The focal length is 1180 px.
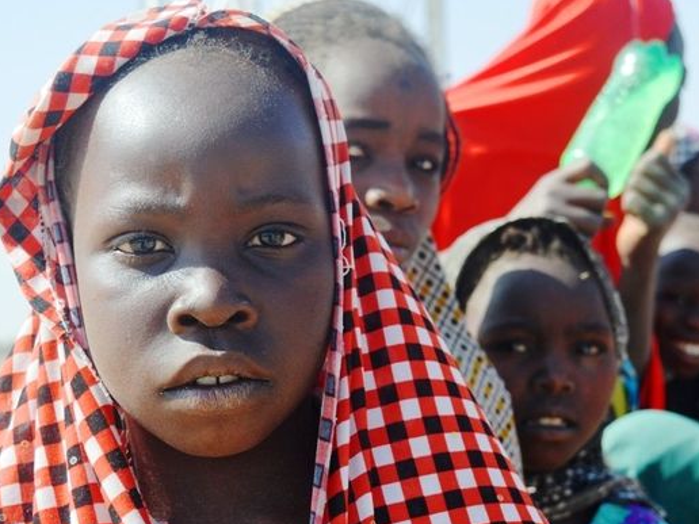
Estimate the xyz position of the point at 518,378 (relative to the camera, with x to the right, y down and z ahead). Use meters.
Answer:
(0.32, 0.22, 2.24)

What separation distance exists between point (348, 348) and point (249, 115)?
299 millimetres

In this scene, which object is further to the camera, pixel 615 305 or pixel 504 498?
pixel 615 305

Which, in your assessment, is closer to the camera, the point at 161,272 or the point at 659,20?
the point at 161,272

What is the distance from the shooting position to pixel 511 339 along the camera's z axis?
7.50 feet

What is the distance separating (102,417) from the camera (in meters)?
1.35

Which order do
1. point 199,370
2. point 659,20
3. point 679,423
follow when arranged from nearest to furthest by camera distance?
point 199,370, point 679,423, point 659,20

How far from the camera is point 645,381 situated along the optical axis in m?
3.02

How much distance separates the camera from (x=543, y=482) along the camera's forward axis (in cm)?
224

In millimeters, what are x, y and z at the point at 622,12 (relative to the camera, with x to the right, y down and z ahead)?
(855, -781, 3677)

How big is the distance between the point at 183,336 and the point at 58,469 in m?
0.25

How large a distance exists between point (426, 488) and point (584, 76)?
2474 millimetres

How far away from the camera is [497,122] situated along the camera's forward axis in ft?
12.0

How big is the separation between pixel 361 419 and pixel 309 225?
255mm

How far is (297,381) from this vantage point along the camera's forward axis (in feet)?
4.28

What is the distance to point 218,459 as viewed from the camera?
4.63 ft

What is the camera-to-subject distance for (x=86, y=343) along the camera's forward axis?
138 cm

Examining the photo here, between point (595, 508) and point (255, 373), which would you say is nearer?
point (255, 373)

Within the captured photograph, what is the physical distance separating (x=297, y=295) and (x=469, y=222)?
2264 millimetres

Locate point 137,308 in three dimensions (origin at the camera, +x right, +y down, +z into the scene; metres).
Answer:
(-0.23, 0.05, 1.28)

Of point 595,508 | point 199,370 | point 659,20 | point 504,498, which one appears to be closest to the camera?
point 199,370

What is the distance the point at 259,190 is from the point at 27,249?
335 mm

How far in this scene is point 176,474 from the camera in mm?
1414
